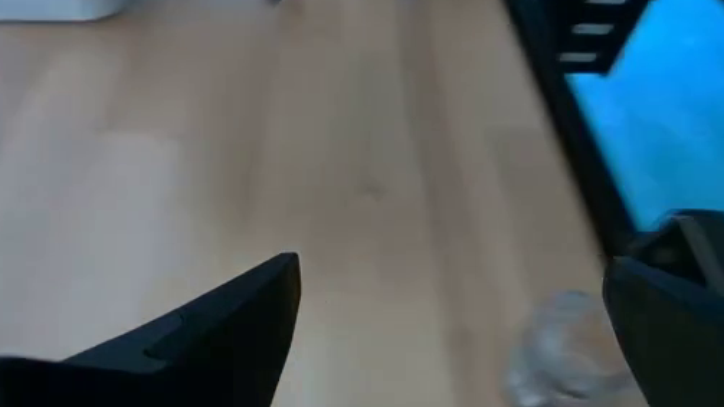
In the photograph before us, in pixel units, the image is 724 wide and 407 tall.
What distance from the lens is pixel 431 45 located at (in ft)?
1.135

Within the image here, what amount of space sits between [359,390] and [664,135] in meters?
1.635

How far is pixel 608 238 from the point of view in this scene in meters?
0.246

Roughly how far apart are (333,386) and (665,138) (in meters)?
1.632

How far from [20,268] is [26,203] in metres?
0.039

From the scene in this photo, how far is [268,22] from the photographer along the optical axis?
352mm

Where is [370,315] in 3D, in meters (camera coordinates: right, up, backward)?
(0.004, -0.053, -0.221)

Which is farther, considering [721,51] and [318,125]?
[721,51]

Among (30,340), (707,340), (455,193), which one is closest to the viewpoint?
(707,340)

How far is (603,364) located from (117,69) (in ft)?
1.062

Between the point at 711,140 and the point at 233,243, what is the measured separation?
1.743 m

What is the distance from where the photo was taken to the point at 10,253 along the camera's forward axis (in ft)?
0.771

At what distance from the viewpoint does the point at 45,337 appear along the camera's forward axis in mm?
212

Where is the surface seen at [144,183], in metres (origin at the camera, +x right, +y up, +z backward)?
(-0.117, 0.011, -0.261)

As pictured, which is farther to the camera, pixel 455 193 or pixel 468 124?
pixel 468 124

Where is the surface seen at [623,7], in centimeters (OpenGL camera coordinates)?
(31.7, 23.7, -53.4)

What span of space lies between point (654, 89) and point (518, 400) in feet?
5.831

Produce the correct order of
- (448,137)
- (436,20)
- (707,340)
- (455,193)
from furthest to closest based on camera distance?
(436,20) → (448,137) → (455,193) → (707,340)

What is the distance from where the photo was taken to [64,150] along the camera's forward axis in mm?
273

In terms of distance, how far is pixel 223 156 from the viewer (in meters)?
0.275

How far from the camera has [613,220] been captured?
0.250 metres

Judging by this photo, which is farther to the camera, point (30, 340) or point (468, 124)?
point (468, 124)

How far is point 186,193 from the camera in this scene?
0.258 metres
